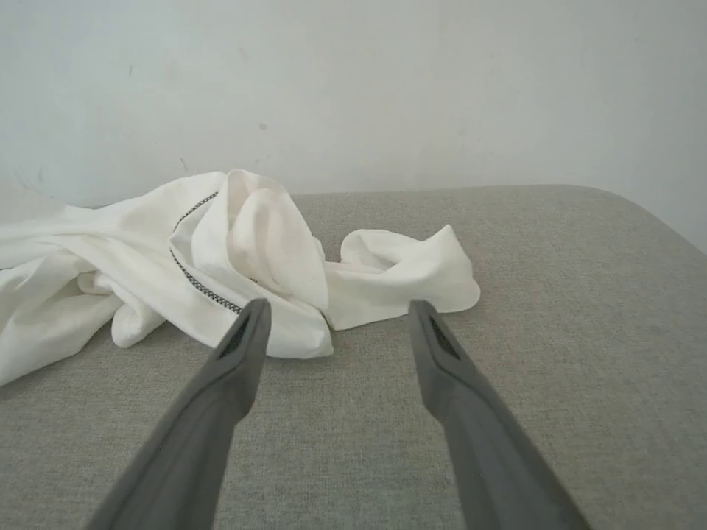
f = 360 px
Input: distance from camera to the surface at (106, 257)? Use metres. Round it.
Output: 0.21m.
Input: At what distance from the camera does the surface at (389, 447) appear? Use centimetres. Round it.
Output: About 17cm.
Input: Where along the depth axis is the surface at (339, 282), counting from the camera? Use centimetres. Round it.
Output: It's roughly 22cm from the lens.
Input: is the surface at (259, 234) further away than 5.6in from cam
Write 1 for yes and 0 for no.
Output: 1
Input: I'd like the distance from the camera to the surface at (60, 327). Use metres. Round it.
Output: The camera is 0.20m from the surface at (60, 327).
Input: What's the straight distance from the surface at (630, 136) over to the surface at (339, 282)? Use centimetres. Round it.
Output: About 49cm, straight-line.
